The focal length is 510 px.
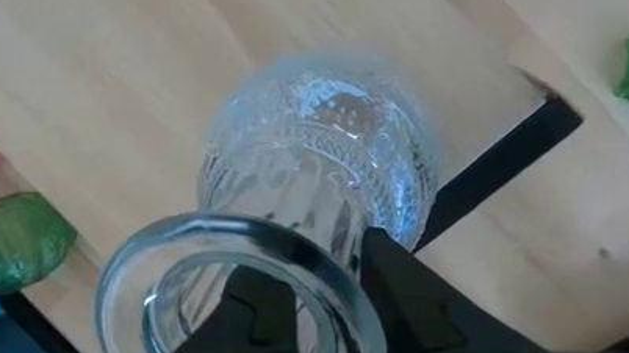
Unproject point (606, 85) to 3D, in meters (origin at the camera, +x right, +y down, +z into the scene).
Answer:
(0.176, -0.055, 0.318)

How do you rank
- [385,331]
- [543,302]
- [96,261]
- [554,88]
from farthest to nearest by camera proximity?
[96,261]
[543,302]
[554,88]
[385,331]

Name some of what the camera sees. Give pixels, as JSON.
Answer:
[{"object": "clear vase", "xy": [315, 147]}]

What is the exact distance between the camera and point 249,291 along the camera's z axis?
0.244 feet

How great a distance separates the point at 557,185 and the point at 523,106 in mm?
57

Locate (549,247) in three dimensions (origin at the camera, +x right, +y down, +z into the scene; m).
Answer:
(0.159, 0.048, 0.356)

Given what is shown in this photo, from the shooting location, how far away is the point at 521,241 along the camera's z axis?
14.11 inches

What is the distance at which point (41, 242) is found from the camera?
380mm

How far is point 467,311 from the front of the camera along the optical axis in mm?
70

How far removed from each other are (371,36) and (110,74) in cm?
20.2

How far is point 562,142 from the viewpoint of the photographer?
332mm

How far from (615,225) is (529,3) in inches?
6.06

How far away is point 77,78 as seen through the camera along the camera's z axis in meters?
0.387

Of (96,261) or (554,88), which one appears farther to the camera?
(96,261)

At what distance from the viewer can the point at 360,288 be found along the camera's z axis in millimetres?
86

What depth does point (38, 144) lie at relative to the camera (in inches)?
16.30

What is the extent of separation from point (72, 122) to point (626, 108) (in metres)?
0.396

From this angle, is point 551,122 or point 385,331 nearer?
point 385,331
